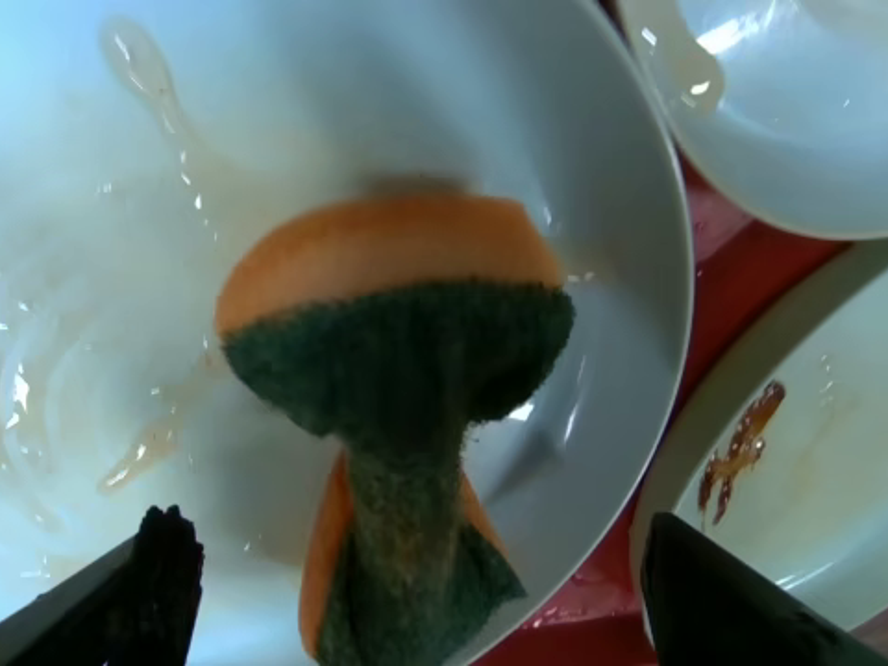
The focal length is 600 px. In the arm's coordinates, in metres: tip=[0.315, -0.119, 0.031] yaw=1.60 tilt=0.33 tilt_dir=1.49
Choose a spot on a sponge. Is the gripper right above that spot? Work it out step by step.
Sponge: at (393, 313)
Spot straight below the gripper: (414, 544)
Gap right in the picture ≈ -0.002 m
Gap up in the picture ≈ 0.039 m
Picture right, in the arm's axes = (cos(yaw), sin(yaw)) = (cos(1.60), sin(1.60)) = (-0.029, 1.000)
Picture up, in the arm's axes = (-sin(yaw), cos(yaw)) = (-1.000, -0.029)
Move = gap right * picture right + gap up * picture up = -0.002 * (-0.029, 1.000) + 0.039 * (-1.000, -0.029) = (-0.039, -0.003) m
Goal = tip + move = (0.315, -0.119) + (-0.039, -0.003) = (0.276, -0.122) m
Length of the move = sqrt((-0.039)^2 + (-0.003)^2) = 0.039 m
Lined up (within 0.02 m)? 0.039 >= 0.02, so no
